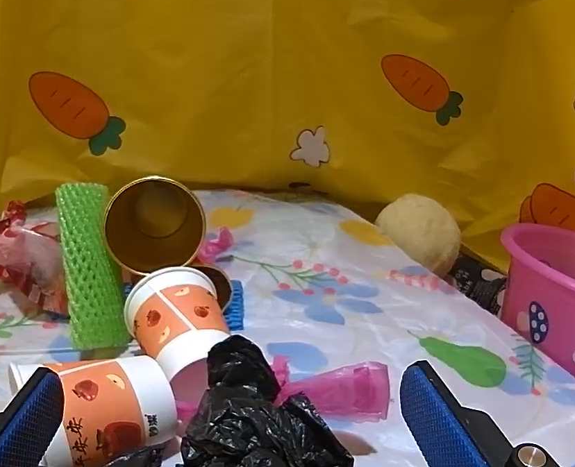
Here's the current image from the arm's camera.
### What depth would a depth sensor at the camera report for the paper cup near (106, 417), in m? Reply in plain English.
0.177 metres, roughly.

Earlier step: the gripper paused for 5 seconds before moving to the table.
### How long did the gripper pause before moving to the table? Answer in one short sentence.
The gripper paused for 5 seconds.

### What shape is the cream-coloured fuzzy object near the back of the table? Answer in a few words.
Round, like a ball

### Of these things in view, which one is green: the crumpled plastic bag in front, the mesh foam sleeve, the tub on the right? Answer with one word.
Sleeve

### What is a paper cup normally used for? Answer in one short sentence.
It is used for holding drinks.

